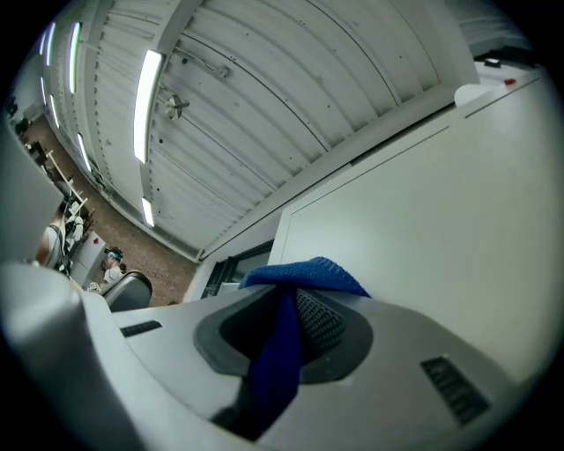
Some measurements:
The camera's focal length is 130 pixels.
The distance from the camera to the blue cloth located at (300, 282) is 94 mm.
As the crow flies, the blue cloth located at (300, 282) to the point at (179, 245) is 4745 mm.
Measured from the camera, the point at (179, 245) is 3476 mm away.
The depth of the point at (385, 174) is 121 mm.
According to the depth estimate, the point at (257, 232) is 1792 mm from the camera.
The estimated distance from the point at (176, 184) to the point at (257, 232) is 1559 mm.
